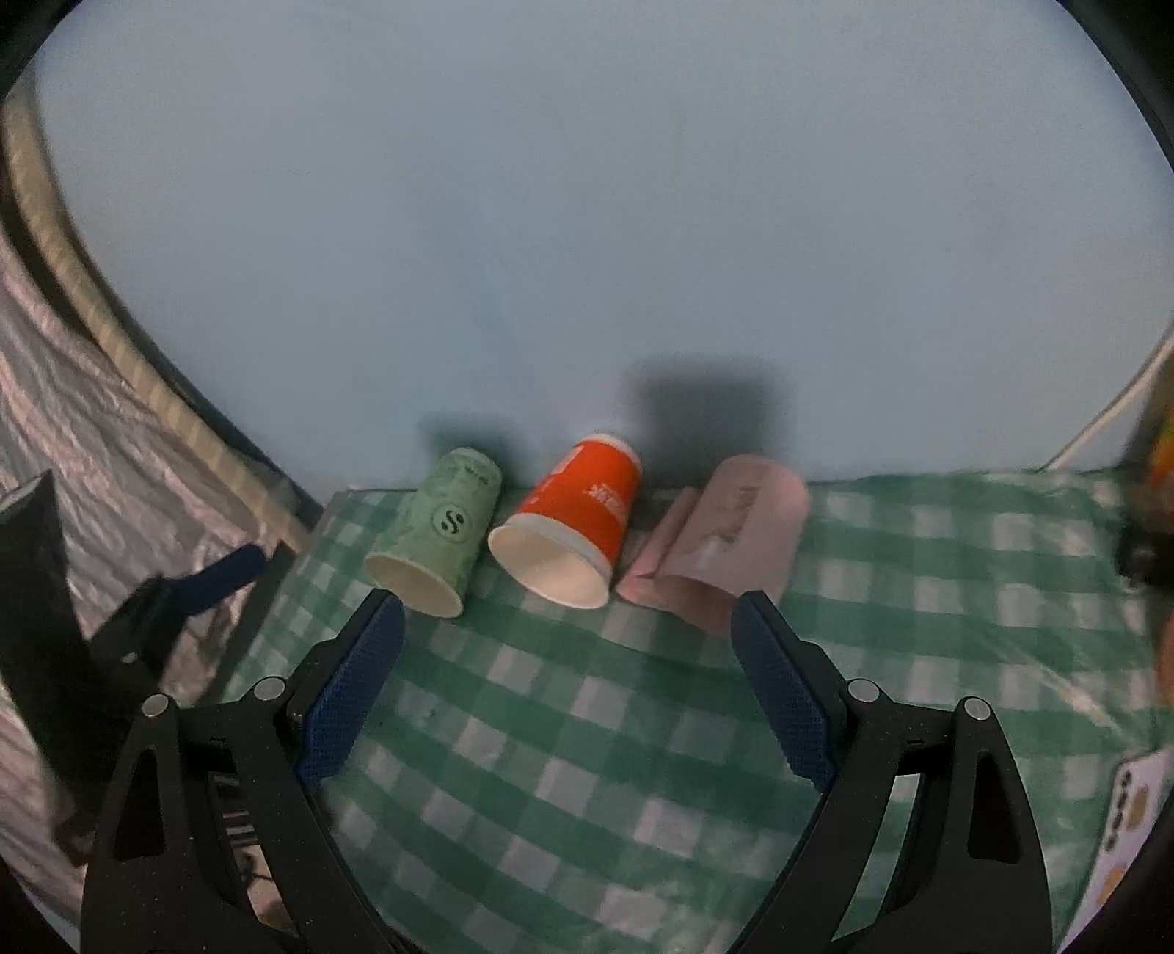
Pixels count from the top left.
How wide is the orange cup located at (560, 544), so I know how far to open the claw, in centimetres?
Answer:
About 6.6 centimetres.
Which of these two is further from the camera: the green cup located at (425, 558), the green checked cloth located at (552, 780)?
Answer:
The green cup is further away.
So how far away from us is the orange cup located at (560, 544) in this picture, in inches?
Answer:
10.0 inches.
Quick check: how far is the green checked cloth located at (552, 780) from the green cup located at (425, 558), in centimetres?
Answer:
Straight line: 17.3 centimetres.
